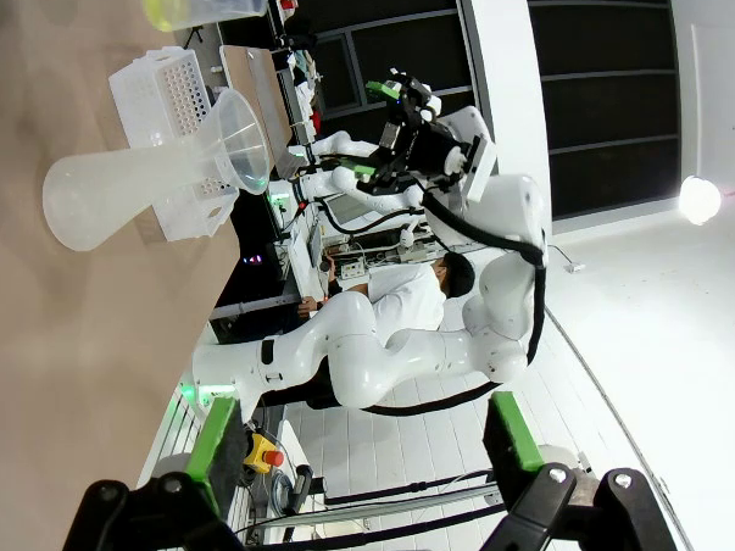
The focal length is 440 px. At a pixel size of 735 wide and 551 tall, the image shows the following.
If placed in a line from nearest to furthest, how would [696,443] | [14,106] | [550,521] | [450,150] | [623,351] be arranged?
1. [550,521]
2. [14,106]
3. [450,150]
4. [696,443]
5. [623,351]

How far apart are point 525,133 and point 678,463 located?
12.200ft

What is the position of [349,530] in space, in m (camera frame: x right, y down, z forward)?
(-0.062, 0.867, 1.327)

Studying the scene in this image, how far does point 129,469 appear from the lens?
1.291 ft

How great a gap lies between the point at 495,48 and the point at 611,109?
66.67 inches

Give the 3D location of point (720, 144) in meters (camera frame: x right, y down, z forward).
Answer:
(4.448, -1.669, 4.089)

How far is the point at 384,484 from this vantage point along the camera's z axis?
276.1cm

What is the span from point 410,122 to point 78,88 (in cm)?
41.7

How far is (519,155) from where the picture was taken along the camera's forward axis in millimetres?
4718

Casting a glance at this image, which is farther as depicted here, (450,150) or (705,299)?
(705,299)

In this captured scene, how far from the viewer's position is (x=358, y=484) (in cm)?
279.7

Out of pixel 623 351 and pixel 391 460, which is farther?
pixel 623 351

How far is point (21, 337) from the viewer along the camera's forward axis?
11.46 inches

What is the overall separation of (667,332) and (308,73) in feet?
13.22

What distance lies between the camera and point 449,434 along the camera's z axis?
118.80 inches

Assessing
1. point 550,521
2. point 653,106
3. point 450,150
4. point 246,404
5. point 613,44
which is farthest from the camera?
point 653,106

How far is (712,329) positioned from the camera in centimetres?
307.8

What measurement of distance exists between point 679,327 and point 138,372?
414.7cm

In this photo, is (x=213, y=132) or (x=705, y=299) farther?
(x=705, y=299)

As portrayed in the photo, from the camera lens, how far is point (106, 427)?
37.9 centimetres

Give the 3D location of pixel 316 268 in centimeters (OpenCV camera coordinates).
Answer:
(-28.5, -3.8, 244.4)

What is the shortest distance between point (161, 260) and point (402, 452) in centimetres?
275.7

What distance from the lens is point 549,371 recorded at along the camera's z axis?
3.30 metres
